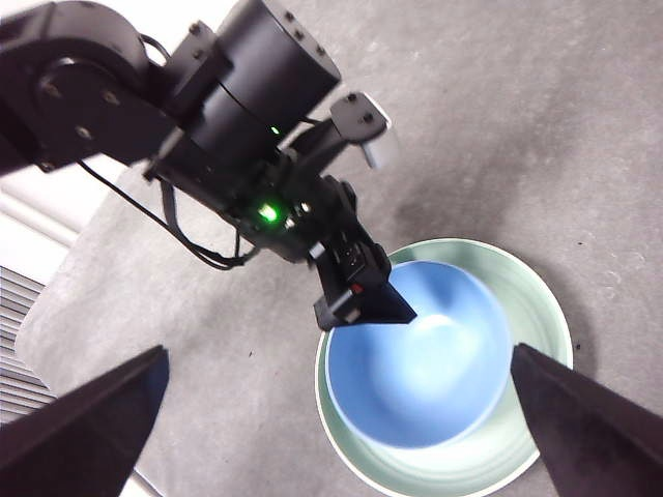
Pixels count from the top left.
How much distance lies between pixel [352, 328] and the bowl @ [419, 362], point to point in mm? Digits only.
60
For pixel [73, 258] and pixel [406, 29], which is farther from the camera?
pixel [73, 258]
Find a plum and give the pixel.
not found
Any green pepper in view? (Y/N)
N
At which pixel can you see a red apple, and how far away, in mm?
red apple not found
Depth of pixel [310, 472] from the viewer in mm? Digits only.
382
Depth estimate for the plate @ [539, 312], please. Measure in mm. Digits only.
344
